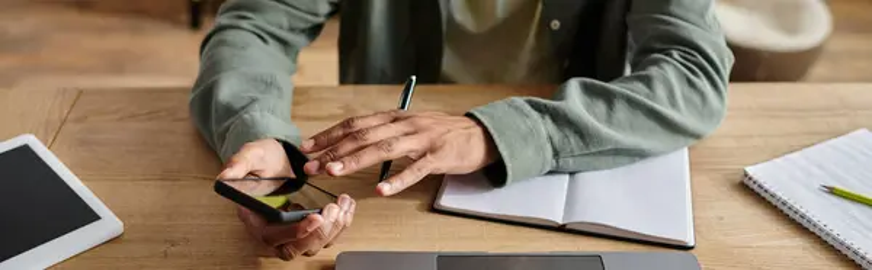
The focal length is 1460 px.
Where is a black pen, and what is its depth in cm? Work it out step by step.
Location: (403, 108)
Opposite edges: (381, 180), (412, 76)
Size in the image = √((412 − 381)² + (180 − 76)²) = 109 px
Real size ≈ 11.9 cm
Distance = focal length × real size / size in the image = 1460 × 11.9 / 109 = 159.4 cm
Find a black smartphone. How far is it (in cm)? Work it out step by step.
Location: (278, 193)
Opposite edges: (215, 190), (334, 195)
Size in the image = √((334 − 215)² + (195 − 190)²) = 119 px
Real size ≈ 11.4 cm
Distance = focal length × real size / size in the image = 1460 × 11.4 / 119 = 139.9 cm
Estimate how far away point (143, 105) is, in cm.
167.5
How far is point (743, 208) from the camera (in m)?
1.495
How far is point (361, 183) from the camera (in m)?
1.524
